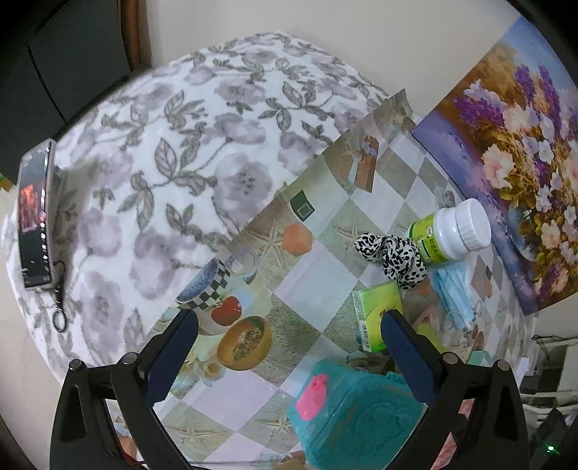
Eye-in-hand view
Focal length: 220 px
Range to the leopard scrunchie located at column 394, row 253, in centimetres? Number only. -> 17.6
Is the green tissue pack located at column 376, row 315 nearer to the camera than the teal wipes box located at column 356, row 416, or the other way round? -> teal wipes box
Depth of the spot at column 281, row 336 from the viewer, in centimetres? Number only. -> 18.9
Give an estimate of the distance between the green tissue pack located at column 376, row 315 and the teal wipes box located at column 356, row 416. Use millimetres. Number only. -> 106
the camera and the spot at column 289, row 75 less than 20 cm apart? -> no
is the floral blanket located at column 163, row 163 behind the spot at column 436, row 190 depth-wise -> no
